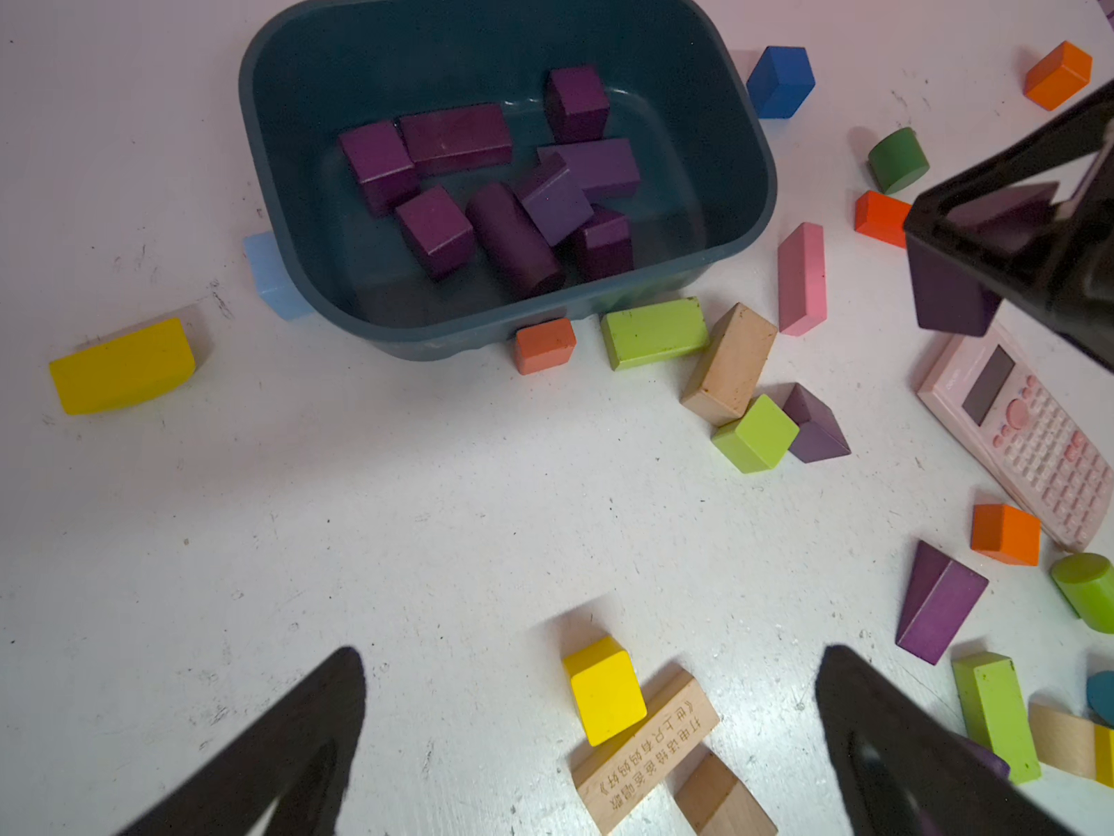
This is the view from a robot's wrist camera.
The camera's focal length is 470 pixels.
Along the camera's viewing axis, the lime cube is 255 mm out.
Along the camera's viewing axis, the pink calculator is 310 mm out.
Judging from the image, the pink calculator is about 152 mm long.
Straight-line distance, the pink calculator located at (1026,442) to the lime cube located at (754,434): 208 mm.
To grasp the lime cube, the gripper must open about 39 mm.
